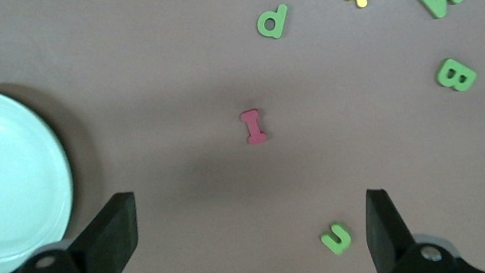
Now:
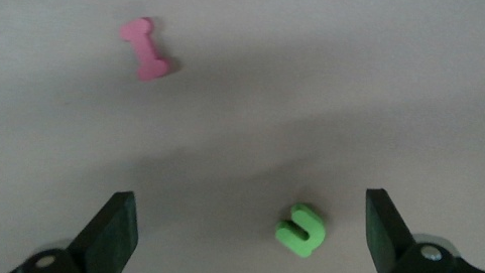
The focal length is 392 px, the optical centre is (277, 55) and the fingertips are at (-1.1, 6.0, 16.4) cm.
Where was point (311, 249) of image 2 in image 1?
[342, 249]
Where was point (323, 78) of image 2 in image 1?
[353, 147]
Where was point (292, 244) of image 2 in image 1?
[331, 245]
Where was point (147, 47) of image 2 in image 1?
[254, 125]
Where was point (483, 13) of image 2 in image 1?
[444, 116]
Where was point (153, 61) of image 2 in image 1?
[257, 133]
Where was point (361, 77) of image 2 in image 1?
[375, 147]
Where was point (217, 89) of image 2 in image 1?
[292, 150]
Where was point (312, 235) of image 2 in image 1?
[343, 240]
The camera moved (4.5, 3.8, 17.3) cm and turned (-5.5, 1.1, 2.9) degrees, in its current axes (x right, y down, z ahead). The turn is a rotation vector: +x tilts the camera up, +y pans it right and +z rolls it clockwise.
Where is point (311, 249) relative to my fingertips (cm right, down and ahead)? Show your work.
Match in image 1: (342, 249)
Lens distortion: small
Corrected for the turn = (342, 249) rotated by (5.5, -1.1, -2.9) degrees = (340, 201)
Disparity in y = 201 - 249 = -48 px
Pixels from centre = 201 - 55 = 146 px
Depth = (focal length * move down - pixels from centre * move ahead) / disparity = (392 * 3.8 - 146 * 17.3) / (-48) = (1489.6 - 2525.8) / (-48) = -1036.2 / (-48) = 21.6 cm
Right of the camera: about 1.9 cm
Down from the camera: about 10.8 cm
From the fingertips = (right, down, depth) - fingertips = (1.9, 10.8, 21.6) - (-1.1, 6.0, 16.4) = (3.0, 4.8, 5.2) cm
Would the fingertips close on that exact spot? no
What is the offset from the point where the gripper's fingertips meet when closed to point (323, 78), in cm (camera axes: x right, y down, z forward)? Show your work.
Match in image 1: (353, 147)
Lens distortion: small, but the point shifts too little to triangulate reliably
Estimated depth: about 21.7 cm
Right of the camera = (x - centre x) * depth / focal length = (323 - 277) * 21.7 / 392 = 2.5 cm
Down from the camera = (y - centre y) * depth / focal length = (78 - 55) * 21.7 / 392 = 1.3 cm
From the fingertips = (right, down, depth) - fingertips = (2.5, 1.3, 21.7) - (-1.1, 6.0, 16.4) = (3.6, -4.7, 5.3) cm
Would the fingertips close on that exact spot? no
